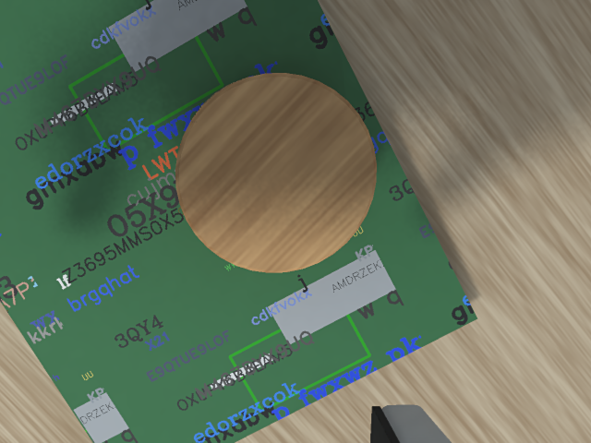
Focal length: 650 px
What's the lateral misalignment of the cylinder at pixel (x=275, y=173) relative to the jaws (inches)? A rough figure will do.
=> right by 1 inch
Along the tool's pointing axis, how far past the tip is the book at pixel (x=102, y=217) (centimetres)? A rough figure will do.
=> 7 centimetres
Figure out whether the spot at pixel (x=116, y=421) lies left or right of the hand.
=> left
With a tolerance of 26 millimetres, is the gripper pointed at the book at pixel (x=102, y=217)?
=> no
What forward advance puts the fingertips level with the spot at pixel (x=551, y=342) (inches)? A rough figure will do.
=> 3 inches
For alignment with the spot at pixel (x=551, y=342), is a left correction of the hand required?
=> no
